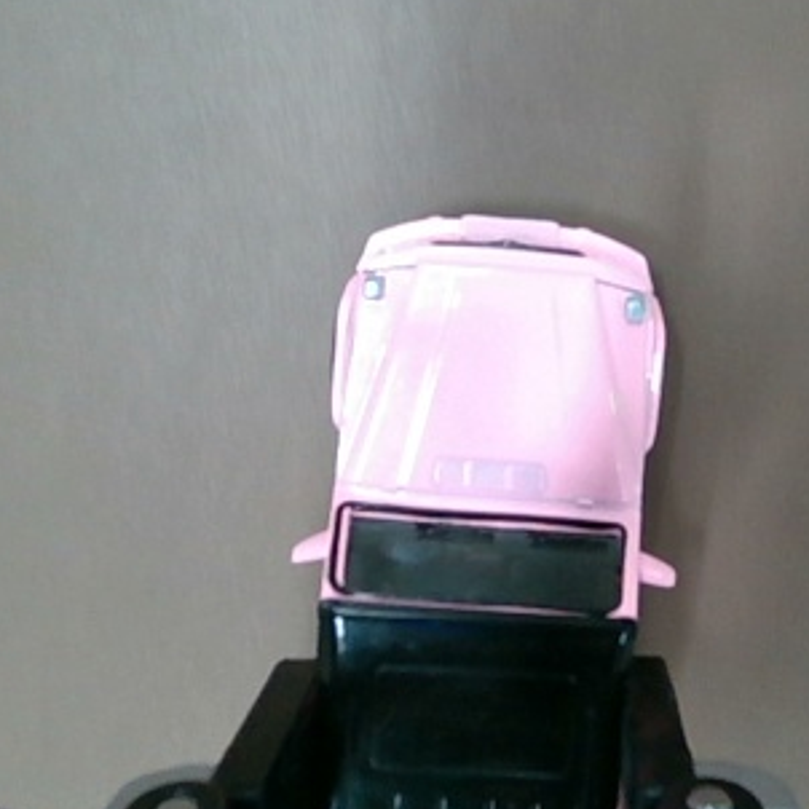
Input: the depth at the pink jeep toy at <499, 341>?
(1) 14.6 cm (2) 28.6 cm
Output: 1
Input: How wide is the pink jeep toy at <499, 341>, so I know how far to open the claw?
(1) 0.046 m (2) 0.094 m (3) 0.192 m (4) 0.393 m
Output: 1
